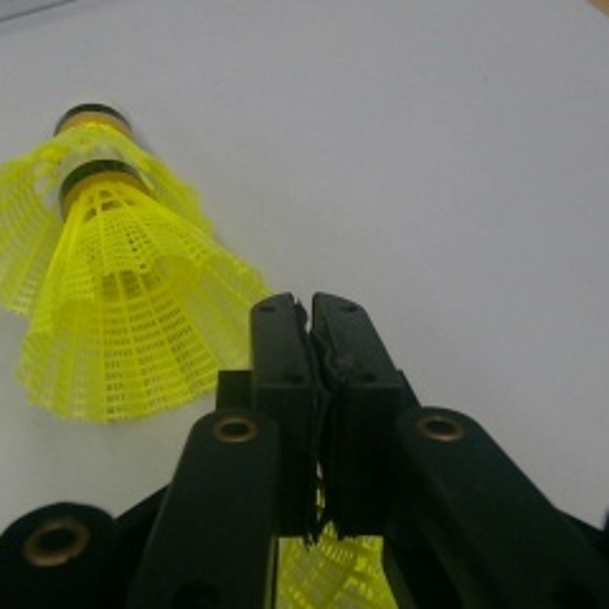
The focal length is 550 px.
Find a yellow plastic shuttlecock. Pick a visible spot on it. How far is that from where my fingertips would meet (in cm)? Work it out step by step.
Where the fingertips would meet: at (298, 336), depth ~ 11.2 cm
Yellow plastic shuttlecock: at (100, 260), depth ~ 12.4 cm
Forward = object depth - fingertip depth = 12.4 - 11.2 = 1.2 cm
Right of the fingertips ~ -4.4 cm
Down from the fingertips ~ -1.7 cm
Straight-line distance = sqrt(forward**2 + right**2 + down**2) = sqrt(1.2**2 + (-4.4)**2 + (-1.7)**2) = 4.9 cm
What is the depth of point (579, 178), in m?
0.221
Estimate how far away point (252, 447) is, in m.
0.068
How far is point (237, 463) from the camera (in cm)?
6.5
